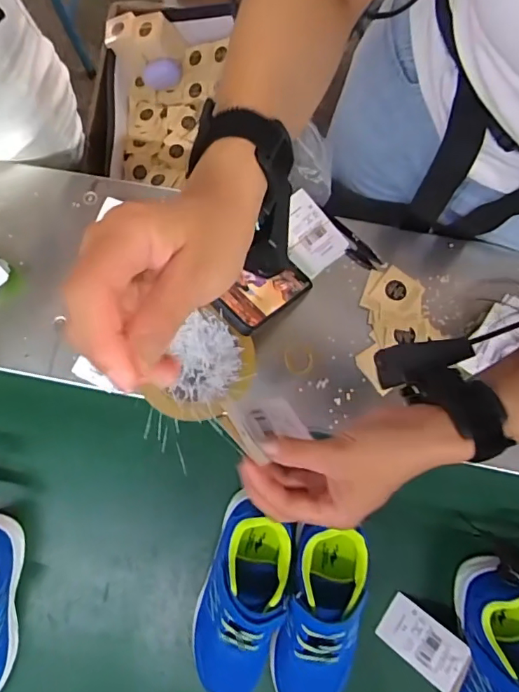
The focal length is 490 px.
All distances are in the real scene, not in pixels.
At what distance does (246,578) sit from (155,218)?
0.40m

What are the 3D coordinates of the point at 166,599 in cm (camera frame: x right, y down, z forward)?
(-9.9, 26.6, 51.8)

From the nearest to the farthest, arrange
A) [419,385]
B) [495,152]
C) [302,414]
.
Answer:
[419,385], [495,152], [302,414]

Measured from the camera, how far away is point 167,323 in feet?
0.63

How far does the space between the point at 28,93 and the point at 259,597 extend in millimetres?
572

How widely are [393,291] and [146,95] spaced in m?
0.53

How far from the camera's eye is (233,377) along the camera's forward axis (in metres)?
0.41

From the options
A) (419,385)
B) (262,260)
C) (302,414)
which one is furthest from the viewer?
(302,414)

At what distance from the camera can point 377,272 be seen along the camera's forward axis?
0.55 meters

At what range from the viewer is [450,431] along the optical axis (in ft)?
1.11

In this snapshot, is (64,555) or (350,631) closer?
(350,631)

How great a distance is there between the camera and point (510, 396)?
34.5cm

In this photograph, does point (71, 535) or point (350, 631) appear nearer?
point (350, 631)

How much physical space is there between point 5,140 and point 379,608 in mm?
645

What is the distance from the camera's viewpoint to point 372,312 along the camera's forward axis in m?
0.55

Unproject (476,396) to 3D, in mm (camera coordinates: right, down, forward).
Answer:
(144, 33, 342)

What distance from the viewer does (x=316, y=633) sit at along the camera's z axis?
18.33 inches

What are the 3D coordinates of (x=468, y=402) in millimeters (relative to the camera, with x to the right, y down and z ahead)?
(137, 37, 340)

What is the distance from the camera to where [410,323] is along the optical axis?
54.4 cm

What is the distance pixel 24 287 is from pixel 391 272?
0.41 metres

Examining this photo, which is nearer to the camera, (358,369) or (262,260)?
(262,260)

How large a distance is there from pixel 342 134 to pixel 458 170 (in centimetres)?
20.2

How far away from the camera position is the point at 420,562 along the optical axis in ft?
1.83
